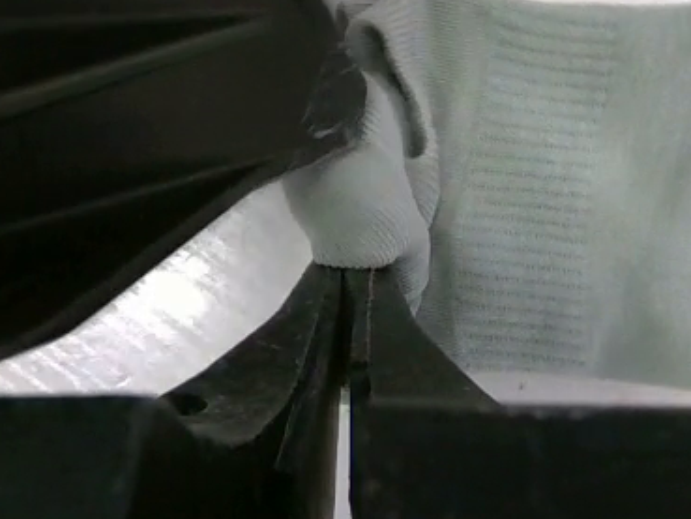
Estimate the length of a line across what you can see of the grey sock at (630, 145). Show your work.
Actual span ≈ 7.7 cm
Edge pixels: (617, 378), (638, 6)
Apparent span = √((638 - 617)² + (378 - 6)²) = 373 px
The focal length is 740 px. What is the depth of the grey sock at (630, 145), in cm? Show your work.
Distance from the camera = focal length · actual span / apparent span = 740 · 7.7 / 373 = 15.3 cm
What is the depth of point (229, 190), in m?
0.10
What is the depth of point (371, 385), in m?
0.08
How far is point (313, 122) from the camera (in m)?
0.12
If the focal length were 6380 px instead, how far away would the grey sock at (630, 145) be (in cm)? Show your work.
Distance from the camera = focal length · actual span / apparent span = 6380 · 7.7 / 373 = 131.7 cm
